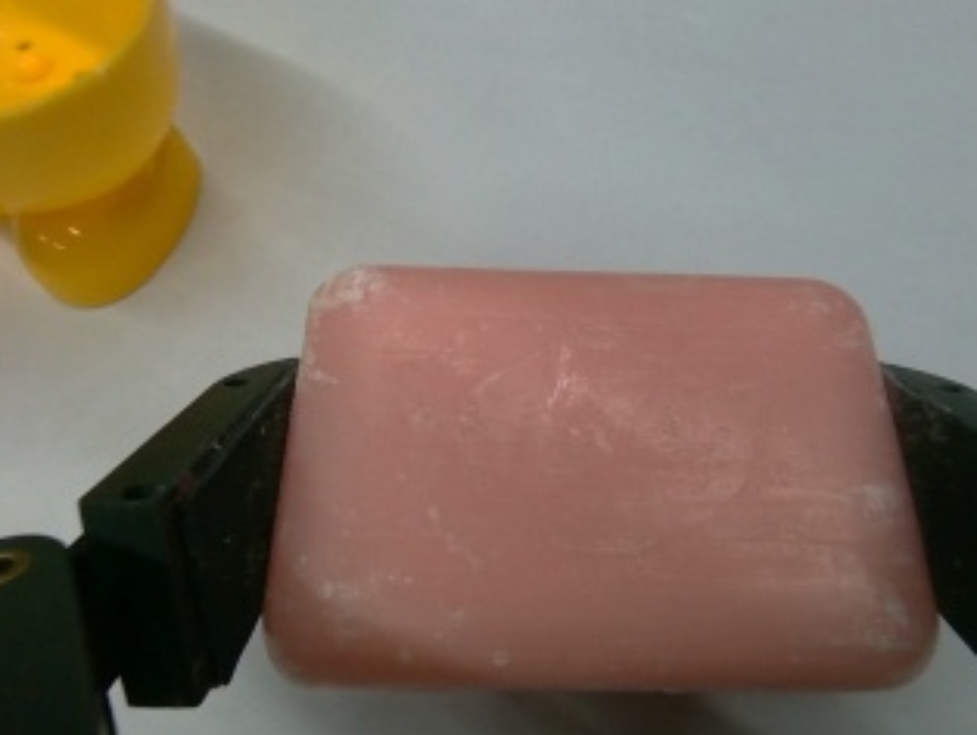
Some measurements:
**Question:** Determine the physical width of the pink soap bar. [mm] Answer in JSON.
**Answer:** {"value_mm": 49}

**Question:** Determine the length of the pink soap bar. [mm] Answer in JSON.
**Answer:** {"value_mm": 73}

